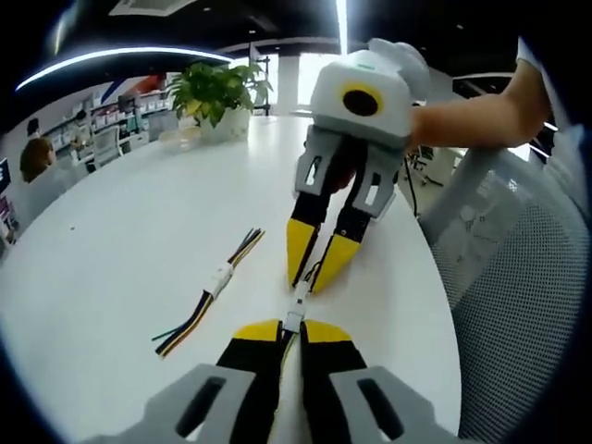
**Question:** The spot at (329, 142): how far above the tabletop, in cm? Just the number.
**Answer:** 10.5

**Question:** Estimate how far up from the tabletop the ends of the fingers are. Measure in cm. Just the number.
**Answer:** 2.0

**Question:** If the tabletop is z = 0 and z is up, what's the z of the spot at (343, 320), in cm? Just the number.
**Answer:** 0.0

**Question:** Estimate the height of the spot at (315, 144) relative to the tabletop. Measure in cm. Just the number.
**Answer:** 10.1

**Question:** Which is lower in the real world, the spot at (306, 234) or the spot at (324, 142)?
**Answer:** spot at (306, 234)

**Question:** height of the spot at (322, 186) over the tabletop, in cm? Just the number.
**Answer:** 7.4

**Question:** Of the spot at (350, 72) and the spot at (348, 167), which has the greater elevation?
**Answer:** spot at (350, 72)

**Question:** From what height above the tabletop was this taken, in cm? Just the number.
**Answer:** 13.5

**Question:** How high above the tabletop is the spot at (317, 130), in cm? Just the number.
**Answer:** 11.3

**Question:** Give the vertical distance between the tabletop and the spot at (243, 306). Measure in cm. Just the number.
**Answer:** 0.0

